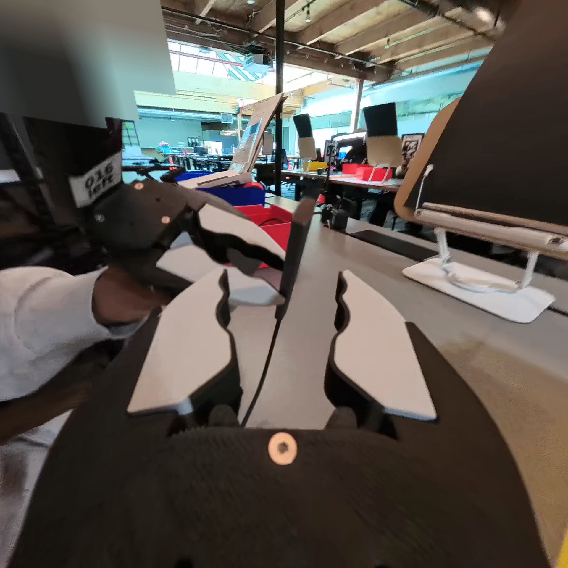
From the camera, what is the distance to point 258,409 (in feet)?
0.830

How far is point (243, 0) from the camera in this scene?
177.39 inches

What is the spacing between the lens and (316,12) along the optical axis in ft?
15.973

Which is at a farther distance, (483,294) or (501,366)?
(483,294)

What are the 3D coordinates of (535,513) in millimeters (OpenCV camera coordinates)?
(192, 175, 182)

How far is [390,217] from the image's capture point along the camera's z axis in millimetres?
3234

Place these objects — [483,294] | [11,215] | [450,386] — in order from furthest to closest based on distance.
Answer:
[11,215]
[483,294]
[450,386]

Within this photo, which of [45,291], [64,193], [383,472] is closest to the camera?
[383,472]

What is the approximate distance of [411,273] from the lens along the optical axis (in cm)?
53.4

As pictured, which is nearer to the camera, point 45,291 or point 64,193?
point 64,193

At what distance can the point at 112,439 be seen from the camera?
0.055 metres

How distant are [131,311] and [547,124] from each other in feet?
1.939

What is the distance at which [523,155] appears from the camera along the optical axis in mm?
359

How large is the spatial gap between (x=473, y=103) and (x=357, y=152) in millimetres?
3126

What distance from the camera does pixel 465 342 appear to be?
34.7 cm

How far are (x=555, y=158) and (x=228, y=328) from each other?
52.6 cm

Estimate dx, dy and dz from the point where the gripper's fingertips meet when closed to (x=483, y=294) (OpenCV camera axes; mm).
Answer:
(382, 27, 311)

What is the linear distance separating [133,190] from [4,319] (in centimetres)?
16.4

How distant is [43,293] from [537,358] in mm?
575

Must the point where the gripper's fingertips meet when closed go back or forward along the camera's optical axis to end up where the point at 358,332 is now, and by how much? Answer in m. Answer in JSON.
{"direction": "back", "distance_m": 0.059}

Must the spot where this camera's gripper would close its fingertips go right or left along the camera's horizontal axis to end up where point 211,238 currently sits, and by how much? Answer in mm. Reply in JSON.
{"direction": "left", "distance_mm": 57}

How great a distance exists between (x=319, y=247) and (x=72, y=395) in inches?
49.33

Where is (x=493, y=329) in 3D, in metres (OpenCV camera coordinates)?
(0.326, 0.071, 0.371)

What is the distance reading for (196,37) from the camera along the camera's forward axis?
4958mm

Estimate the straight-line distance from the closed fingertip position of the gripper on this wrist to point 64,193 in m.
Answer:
0.150

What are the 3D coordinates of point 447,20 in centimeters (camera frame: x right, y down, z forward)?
(297.4, -479.1, 432.9)

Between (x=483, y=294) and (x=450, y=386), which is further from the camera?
(x=483, y=294)
